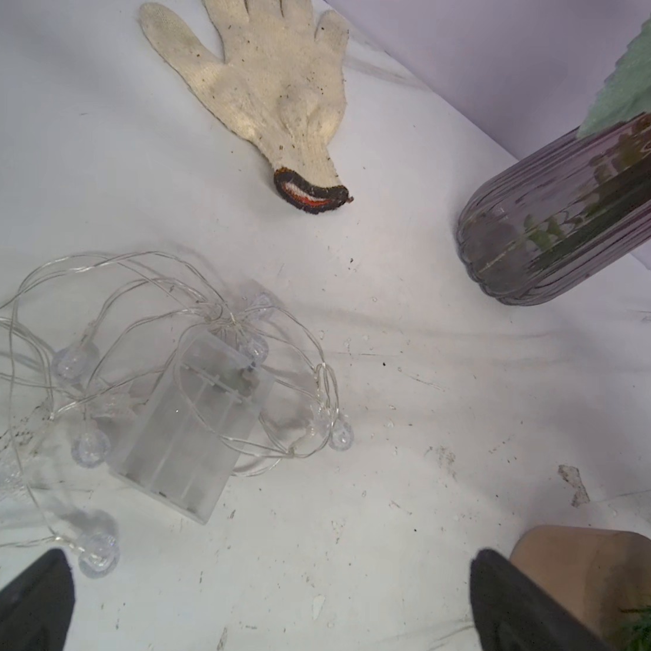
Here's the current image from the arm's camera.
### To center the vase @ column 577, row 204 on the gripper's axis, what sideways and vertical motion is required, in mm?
Move 193 millimeters right and 50 millimeters up.

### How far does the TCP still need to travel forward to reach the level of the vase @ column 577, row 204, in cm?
20.2 centimeters along the approach axis.

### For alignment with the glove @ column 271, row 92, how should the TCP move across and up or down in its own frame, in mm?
Shift 4 millimeters left and 113 millimeters up.

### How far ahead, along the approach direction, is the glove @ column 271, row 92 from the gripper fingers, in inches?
Roughly 10.9 inches ahead of the tips.

